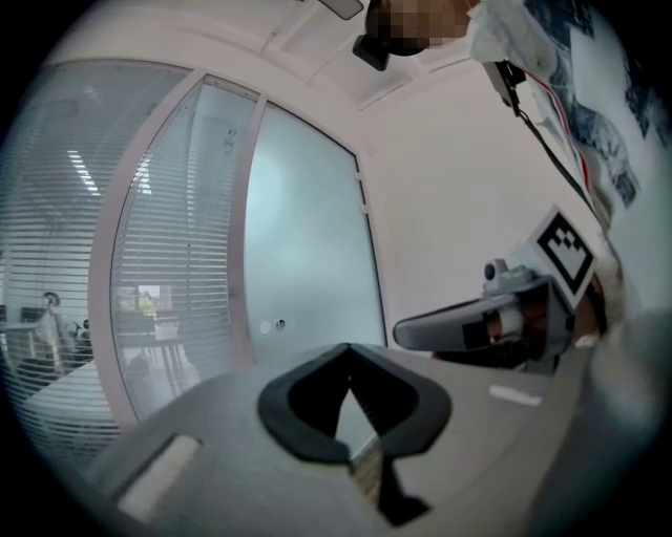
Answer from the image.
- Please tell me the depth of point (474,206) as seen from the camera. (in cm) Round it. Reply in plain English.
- From the lens, point (474,206) is about 86 centimeters away.
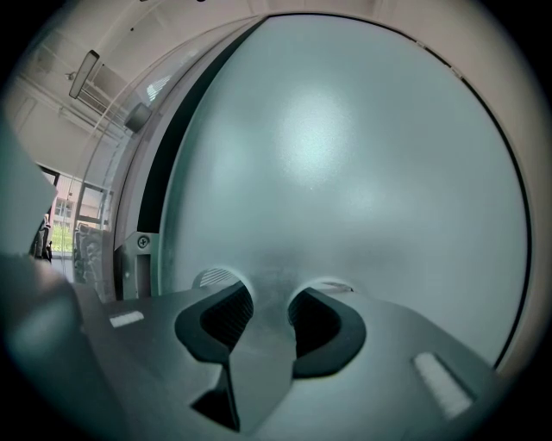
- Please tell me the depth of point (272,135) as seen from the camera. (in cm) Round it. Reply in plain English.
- From the lens, point (272,135) is about 11 centimeters away.
